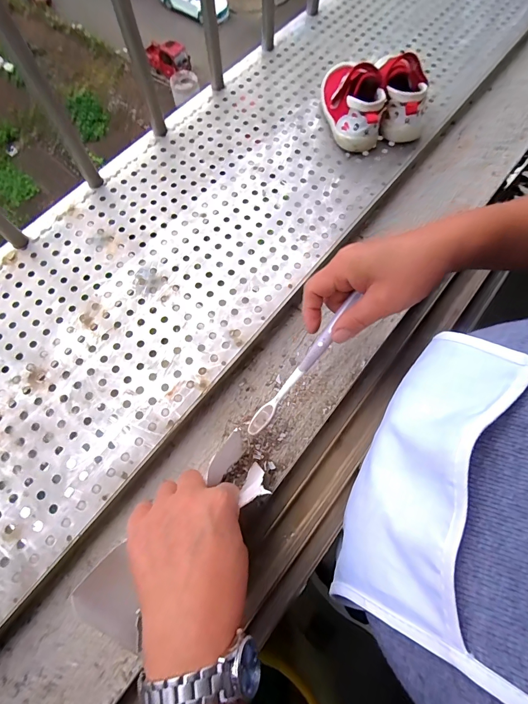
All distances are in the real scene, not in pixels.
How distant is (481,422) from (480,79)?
616 millimetres

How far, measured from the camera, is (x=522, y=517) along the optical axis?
172 millimetres

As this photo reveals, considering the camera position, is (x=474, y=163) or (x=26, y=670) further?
(x=474, y=163)

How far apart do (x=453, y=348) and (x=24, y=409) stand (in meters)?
0.386

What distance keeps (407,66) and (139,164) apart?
35.4cm

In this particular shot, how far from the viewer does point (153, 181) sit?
0.437m

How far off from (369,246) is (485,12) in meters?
0.685

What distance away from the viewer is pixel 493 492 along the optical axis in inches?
7.27

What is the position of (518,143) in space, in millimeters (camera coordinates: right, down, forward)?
(368, -303, 499)

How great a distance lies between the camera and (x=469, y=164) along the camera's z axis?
0.477 metres

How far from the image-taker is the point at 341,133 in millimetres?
433

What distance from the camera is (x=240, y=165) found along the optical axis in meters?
0.443

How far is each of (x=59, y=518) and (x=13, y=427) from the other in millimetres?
101

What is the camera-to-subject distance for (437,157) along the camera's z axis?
48.5 cm

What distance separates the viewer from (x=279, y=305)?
37.1 cm

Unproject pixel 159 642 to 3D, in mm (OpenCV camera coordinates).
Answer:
(-59, 164, 194)

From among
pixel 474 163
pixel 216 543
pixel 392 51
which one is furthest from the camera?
pixel 392 51

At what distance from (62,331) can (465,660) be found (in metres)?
0.405

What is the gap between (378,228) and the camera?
1.420ft

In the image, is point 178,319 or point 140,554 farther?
point 178,319

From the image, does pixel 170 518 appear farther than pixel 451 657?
Yes

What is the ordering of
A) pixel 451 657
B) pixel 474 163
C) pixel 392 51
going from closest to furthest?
pixel 451 657 < pixel 474 163 < pixel 392 51

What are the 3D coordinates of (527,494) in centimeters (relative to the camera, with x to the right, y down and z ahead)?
(13.3, 7.2, 17.5)
